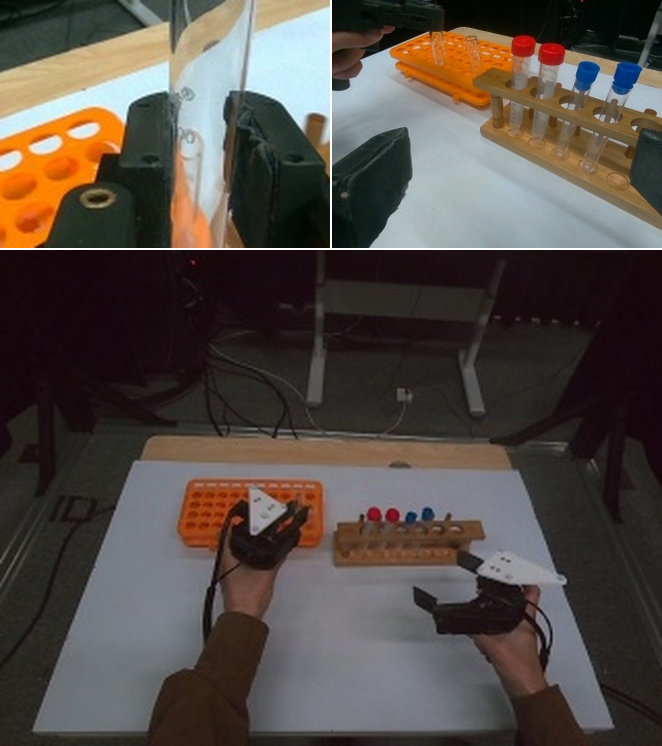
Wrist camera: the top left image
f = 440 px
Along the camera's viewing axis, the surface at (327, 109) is 0.33 m out.
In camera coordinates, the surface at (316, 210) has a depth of 0.07 m.
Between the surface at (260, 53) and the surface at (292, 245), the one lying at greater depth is the surface at (260, 53).
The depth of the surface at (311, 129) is 0.21 m.
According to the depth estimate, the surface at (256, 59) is 0.39 m from the camera.
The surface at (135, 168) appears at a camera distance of 0.08 m.
